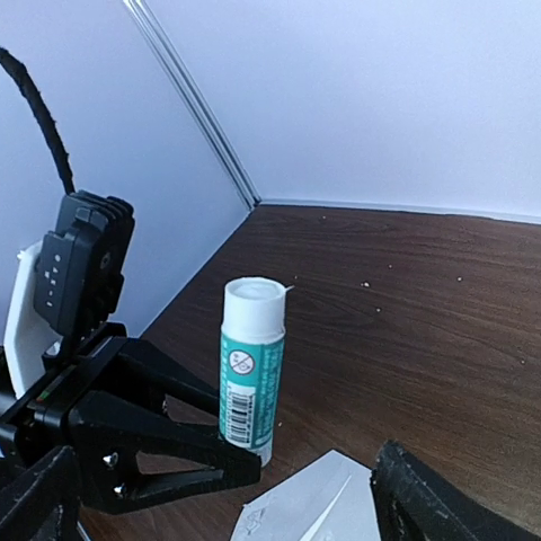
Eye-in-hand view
(1) How far is the glue stick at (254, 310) from my fingertips? No need to be exact. Reply in plain English.
Solution: Around 5 cm to the glue stick.
